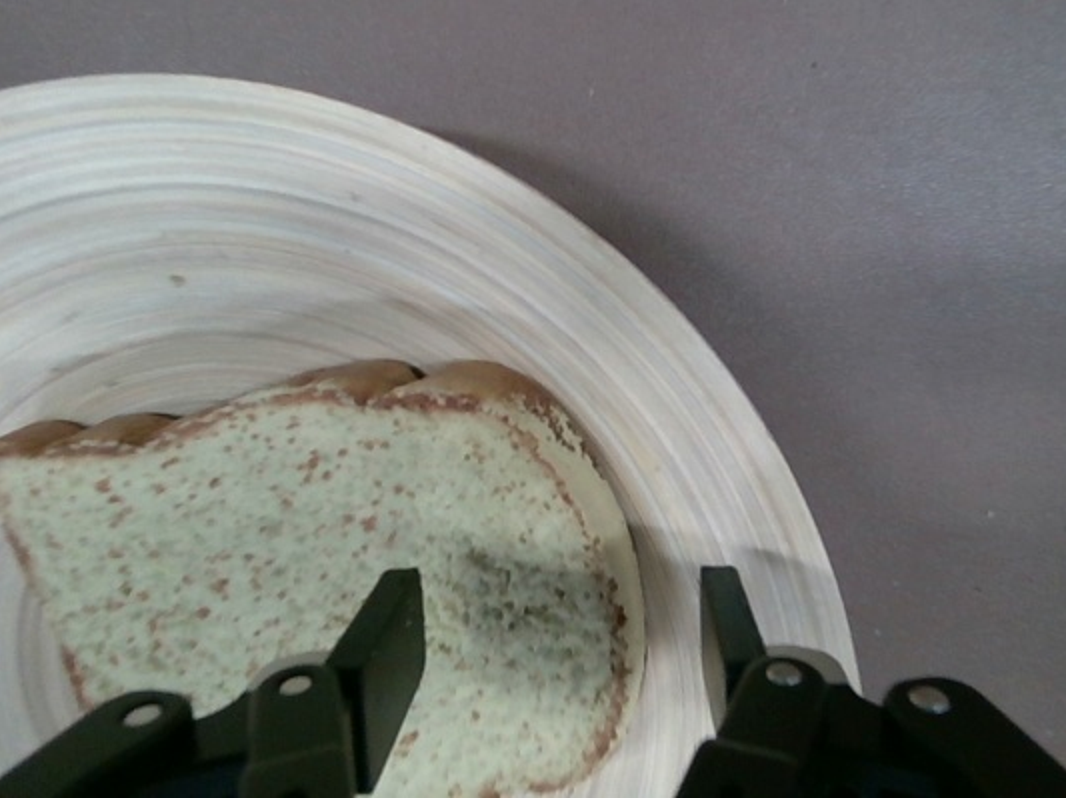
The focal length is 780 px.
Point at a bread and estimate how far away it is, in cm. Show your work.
Pixel: (209, 547)
Edge pixels: (65, 649), (629, 543)
Size in the image = √((629 - 65)² + (649 - 543)²) = 574 px
Physical size ≈ 13.5 cm
Distance from the camera = focal length × physical size / size in the image = 780 × 13.5 / 574 = 18.3 cm
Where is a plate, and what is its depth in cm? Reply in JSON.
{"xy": [187, 243], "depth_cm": 17.3}
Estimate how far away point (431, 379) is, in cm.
17.5
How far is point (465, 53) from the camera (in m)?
0.191
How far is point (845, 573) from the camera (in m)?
0.201
